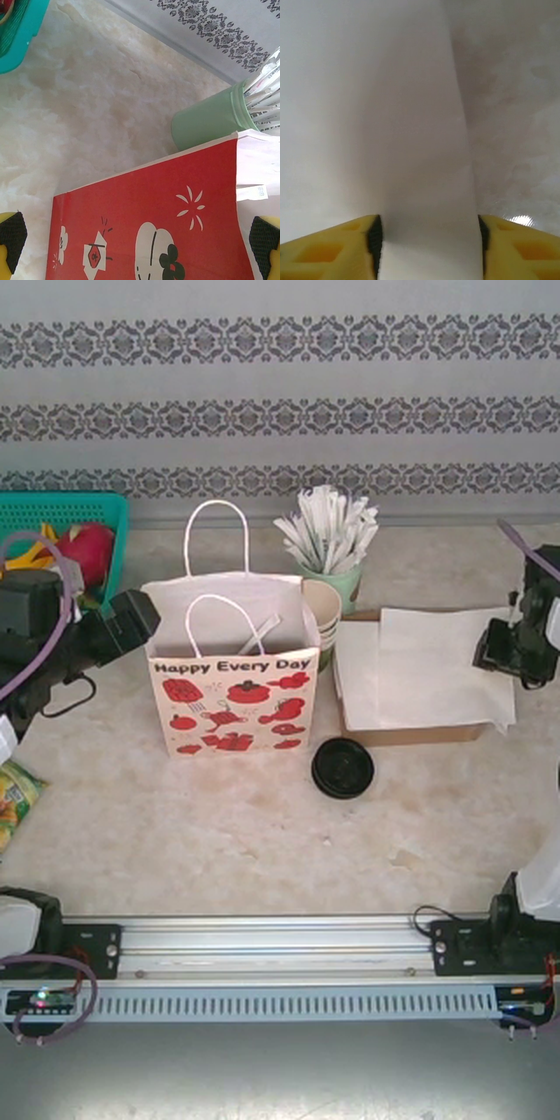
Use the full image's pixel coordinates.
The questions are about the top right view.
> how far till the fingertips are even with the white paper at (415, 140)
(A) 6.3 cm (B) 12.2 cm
A
